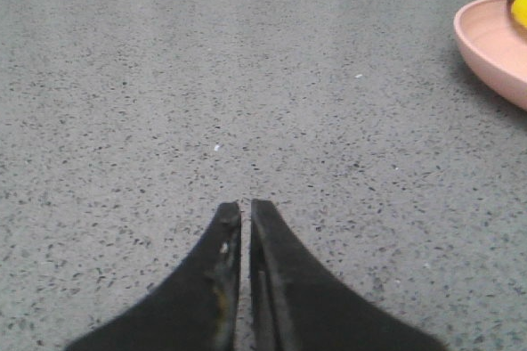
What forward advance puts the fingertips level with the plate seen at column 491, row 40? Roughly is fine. 223 mm
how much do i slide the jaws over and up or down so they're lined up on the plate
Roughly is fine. 182 mm to the right / 20 mm up
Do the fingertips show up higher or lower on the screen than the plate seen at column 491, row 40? lower
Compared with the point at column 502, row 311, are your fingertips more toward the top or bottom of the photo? top
